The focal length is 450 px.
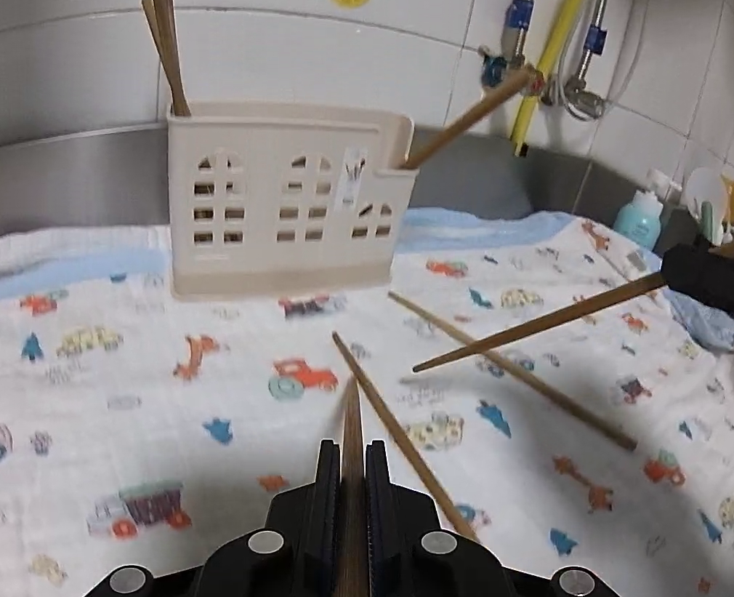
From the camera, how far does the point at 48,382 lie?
23.1cm

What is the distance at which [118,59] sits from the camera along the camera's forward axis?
0.31 m

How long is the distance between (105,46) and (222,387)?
314 millimetres

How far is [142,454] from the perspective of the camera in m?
0.21

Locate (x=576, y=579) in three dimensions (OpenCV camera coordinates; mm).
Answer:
(38, 49, 62)

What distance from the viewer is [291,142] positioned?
28.7 cm

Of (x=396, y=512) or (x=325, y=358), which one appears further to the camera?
(x=325, y=358)

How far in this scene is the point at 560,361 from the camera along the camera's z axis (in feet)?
1.17

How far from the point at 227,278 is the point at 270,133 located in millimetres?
119

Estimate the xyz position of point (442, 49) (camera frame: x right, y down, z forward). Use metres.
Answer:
(0.089, -0.291, 0.458)

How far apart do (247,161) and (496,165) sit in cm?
38.9

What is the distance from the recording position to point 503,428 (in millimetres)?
279

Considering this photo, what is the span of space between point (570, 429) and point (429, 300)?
166 mm

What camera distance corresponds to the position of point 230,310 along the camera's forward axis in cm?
32.9

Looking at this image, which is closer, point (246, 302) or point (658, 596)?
point (658, 596)

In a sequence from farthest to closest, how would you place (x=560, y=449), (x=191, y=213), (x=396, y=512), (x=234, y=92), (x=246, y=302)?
(x=234, y=92), (x=246, y=302), (x=191, y=213), (x=560, y=449), (x=396, y=512)

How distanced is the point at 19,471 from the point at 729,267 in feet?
1.12

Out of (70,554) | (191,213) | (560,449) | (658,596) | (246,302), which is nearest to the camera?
(70,554)

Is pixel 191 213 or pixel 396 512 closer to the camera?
pixel 396 512

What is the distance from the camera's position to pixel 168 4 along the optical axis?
0.19 metres

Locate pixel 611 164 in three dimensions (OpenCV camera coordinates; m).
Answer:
(0.407, -0.231, 0.647)

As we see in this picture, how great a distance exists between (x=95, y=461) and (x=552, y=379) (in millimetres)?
328

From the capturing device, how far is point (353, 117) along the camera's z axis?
35.7 centimetres
